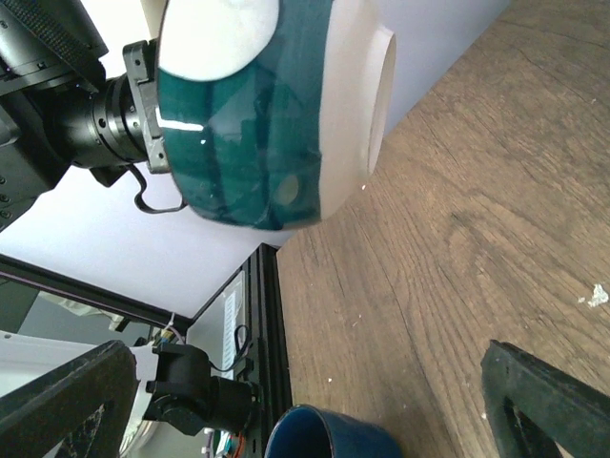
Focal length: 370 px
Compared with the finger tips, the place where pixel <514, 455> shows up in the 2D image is lower.
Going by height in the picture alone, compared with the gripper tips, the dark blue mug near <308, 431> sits lower.
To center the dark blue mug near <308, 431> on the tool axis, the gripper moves 0.1 centimetres to the right and 23.1 centimetres down.
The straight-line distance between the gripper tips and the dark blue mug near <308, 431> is 27.5 centimetres.
